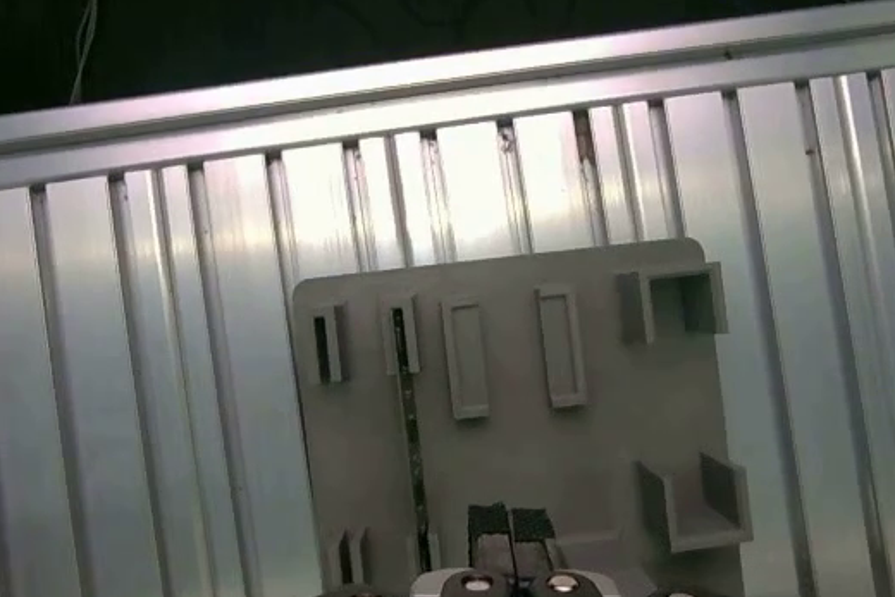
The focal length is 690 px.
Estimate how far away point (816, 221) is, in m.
0.35
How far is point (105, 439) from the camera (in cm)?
33.7
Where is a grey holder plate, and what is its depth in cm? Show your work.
Position in the image: (561, 367)
Edge pixels: (309, 460), (721, 415)
Size in the image = sqrt((721 - 309)^2 + (460 - 415)^2) = 414 px
Physical size ≈ 20.5 cm
Depth = focal length * physical size / size in the image = 690 * 20.5 / 414 = 34.2 cm
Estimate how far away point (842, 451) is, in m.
0.35
